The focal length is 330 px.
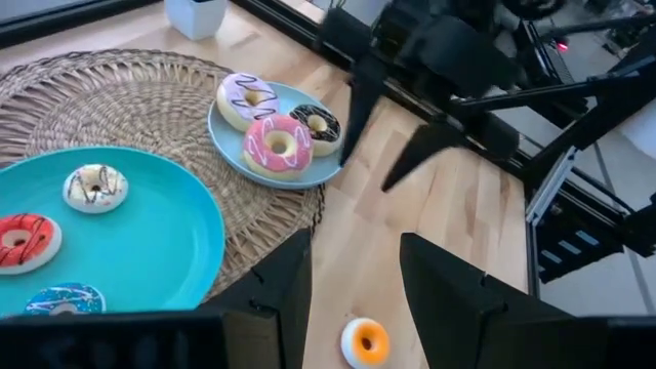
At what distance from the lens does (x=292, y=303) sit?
70 millimetres

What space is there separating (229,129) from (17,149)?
0.666 ft

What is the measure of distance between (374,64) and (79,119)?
32.7 cm

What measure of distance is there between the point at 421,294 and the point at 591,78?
1.895 ft

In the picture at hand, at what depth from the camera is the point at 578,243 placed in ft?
2.208

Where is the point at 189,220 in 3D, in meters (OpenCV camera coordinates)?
(-0.143, 0.033, 0.334)

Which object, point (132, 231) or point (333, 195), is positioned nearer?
point (132, 231)

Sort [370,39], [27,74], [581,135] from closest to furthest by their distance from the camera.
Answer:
[370,39]
[27,74]
[581,135]

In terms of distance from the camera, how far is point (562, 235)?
0.675m

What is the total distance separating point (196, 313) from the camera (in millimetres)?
36

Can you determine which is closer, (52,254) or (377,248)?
(52,254)

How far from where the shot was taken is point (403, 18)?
259mm

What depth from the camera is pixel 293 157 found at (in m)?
0.391

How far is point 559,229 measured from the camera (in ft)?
2.200

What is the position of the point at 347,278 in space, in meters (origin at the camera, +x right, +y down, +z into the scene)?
(0.019, 0.102, 0.377)

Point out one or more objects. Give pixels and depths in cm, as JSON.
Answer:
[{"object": "smaller light-blue plate", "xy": [228, 135], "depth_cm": 40.7}]

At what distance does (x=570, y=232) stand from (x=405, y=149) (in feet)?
1.874

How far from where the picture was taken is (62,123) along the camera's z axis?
0.349m
